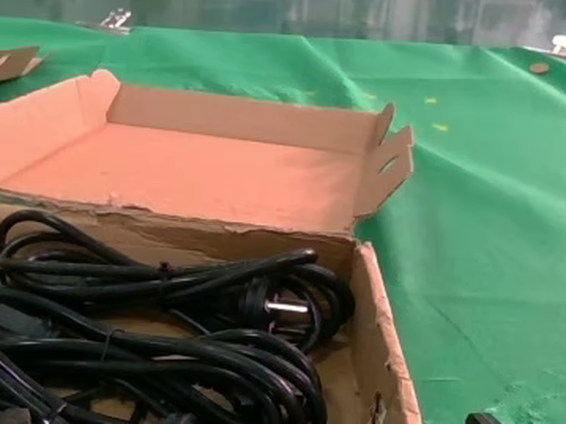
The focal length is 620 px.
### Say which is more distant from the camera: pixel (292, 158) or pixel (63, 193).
From the camera's viewpoint, the farther of pixel (292, 158) and pixel (63, 193) is pixel (292, 158).

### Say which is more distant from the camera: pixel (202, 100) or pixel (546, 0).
From the camera's viewpoint, the farther of pixel (202, 100) and pixel (546, 0) is pixel (546, 0).

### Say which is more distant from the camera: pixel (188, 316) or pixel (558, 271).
From the camera's viewpoint, the farther of pixel (188, 316) and pixel (558, 271) is pixel (558, 271).

